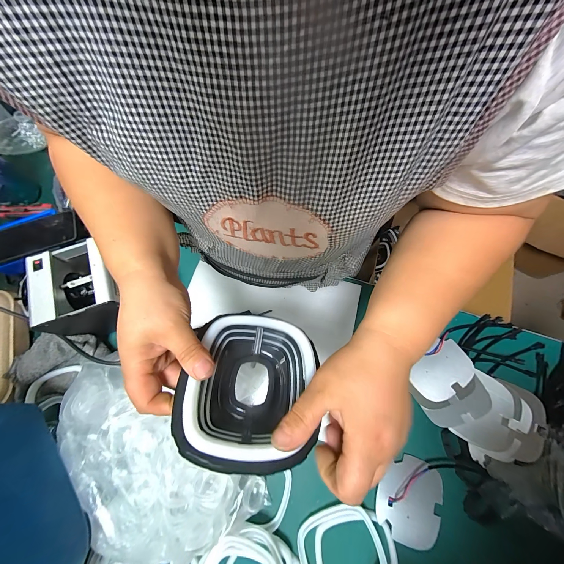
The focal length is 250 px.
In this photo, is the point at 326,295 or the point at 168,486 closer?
the point at 168,486

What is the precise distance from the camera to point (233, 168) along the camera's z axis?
0.190 m

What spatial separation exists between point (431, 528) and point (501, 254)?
0.478m

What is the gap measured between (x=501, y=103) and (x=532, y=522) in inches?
24.46

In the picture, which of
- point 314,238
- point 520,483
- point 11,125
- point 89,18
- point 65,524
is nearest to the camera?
point 89,18

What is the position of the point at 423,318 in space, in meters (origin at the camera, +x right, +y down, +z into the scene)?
(0.127, 0.032, 0.222)

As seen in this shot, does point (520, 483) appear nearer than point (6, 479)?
No

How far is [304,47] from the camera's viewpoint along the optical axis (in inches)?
5.22

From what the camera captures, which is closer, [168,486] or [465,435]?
[168,486]

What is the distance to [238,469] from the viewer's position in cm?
19.0

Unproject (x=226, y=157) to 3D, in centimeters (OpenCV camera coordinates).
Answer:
(-4.1, -9.3, 18.5)

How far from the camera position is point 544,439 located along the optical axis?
0.425 m

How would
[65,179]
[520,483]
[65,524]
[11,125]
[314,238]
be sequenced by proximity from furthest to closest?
[11,125]
[520,483]
[65,524]
[65,179]
[314,238]

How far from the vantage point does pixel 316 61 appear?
13.8 cm

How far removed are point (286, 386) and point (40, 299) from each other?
1.342 feet

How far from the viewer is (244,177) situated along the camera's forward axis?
0.193m

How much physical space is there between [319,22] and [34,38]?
154mm

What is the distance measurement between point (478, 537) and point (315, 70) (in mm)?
672

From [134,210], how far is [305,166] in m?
0.174

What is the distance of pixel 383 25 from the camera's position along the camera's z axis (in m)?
0.124

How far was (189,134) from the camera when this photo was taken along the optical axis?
177 millimetres

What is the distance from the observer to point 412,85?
142mm

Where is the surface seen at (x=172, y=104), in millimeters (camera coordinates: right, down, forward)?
(-72, -116, 162)
